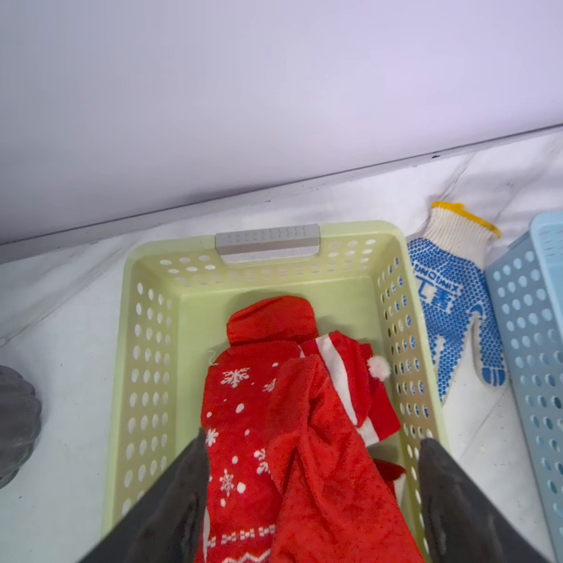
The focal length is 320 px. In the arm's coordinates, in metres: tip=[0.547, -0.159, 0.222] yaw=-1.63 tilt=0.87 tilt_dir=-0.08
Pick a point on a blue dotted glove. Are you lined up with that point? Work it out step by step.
Blue dotted glove: at (448, 251)
Going straight down, the gripper lands at: (312, 437)
Gap right in the image ≈ 0.139 m
Gap up in the image ≈ 0.157 m
Image right, in the arm's axes = (cos(yaw), sin(yaw)) = (cos(-1.63), sin(-1.63)) = (-0.059, -0.998)
Image up, in the arm's axes = (-sin(yaw), cos(yaw)) = (0.998, -0.059)
Move = gap right × image right + gap up × image up = 0.139 × (-0.059, -0.998) + 0.157 × (0.998, -0.059) = (0.148, -0.148) m
New position = tip + move = (0.547, -0.159) + (0.148, -0.148) = (0.695, -0.307) m
Distance to move = √(0.148² + (-0.148)²) = 0.209 m
Lined up (within 0.02 m)? 0.209 ≥ 0.02, so no
